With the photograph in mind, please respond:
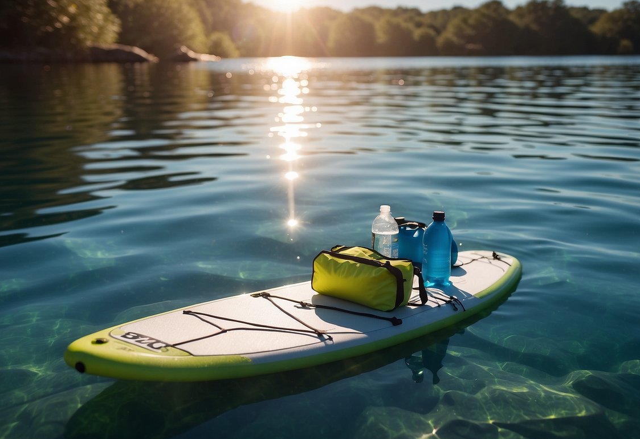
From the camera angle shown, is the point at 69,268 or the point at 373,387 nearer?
the point at 373,387

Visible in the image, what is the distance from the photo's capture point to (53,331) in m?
4.34

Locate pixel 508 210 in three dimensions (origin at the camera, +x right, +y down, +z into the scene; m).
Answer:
(2.82, -0.14, 7.72)

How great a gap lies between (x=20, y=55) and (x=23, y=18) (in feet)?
11.0

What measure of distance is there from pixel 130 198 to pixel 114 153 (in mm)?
3855

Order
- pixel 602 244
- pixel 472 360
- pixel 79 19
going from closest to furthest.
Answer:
pixel 472 360
pixel 602 244
pixel 79 19

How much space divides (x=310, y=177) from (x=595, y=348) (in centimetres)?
640

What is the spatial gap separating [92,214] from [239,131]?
26.5 feet

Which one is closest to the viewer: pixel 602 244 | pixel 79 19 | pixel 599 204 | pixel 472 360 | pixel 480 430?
pixel 480 430

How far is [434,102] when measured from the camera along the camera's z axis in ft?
73.3

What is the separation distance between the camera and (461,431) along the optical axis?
3160mm

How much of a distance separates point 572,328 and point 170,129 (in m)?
13.3

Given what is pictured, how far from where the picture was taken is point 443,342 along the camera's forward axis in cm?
424

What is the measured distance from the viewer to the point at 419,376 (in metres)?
3.75

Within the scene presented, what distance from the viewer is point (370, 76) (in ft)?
138

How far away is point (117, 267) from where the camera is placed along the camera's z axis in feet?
18.7

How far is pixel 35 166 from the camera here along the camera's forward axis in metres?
10.0

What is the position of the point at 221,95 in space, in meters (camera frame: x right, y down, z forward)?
(-5.03, -6.36, 26.35)

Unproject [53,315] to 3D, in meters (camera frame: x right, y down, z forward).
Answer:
(-2.39, 0.86, 4.60)

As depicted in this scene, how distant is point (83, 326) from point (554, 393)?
376 cm

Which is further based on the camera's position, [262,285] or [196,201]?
[196,201]

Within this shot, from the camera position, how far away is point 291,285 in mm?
4668

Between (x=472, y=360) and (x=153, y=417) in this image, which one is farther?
(x=472, y=360)
